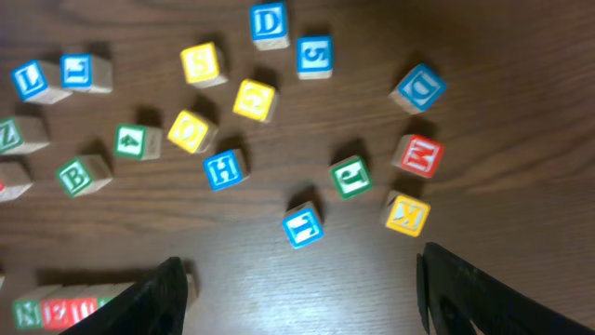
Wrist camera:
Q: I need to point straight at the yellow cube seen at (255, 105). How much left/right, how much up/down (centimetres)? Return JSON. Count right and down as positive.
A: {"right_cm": -3.7, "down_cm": -0.8}
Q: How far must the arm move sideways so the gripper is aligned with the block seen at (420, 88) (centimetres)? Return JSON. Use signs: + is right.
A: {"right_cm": 10.7}
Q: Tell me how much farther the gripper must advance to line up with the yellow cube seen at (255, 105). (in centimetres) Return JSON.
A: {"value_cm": 19.6}
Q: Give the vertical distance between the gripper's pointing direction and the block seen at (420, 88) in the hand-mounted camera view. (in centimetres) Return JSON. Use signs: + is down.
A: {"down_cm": -2.4}
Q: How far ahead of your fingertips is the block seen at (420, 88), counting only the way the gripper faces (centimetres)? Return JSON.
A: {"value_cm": 19.1}
